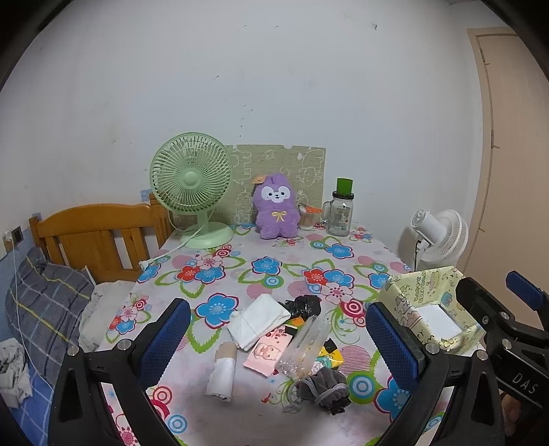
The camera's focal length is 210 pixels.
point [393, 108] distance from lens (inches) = 25.1
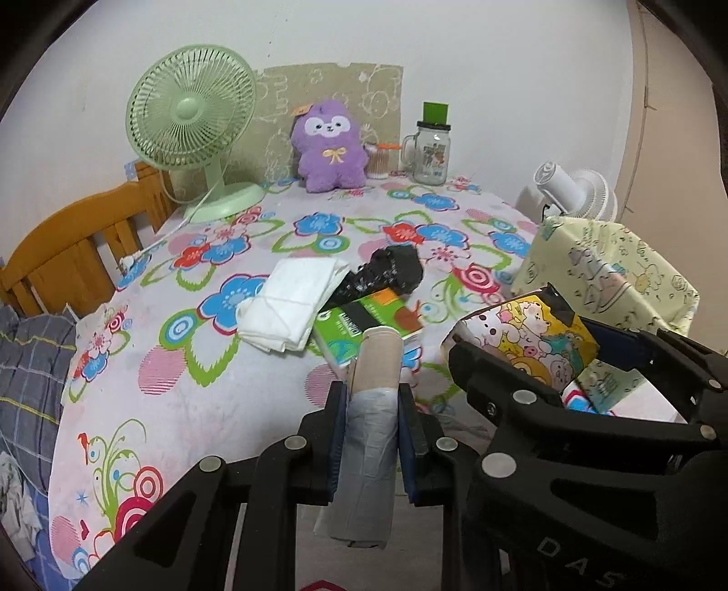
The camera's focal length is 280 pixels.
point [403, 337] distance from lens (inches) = 7.9
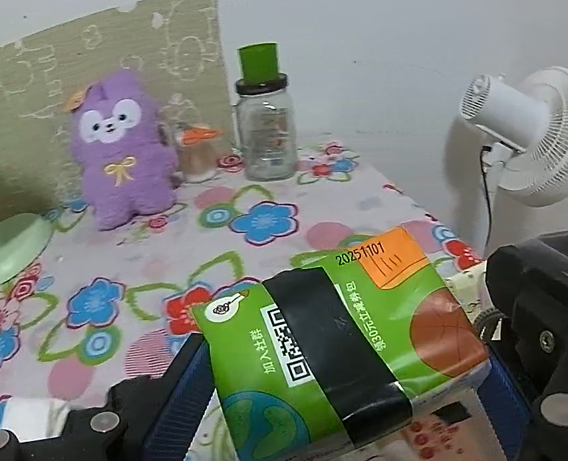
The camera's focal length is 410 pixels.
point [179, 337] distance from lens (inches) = 13.8
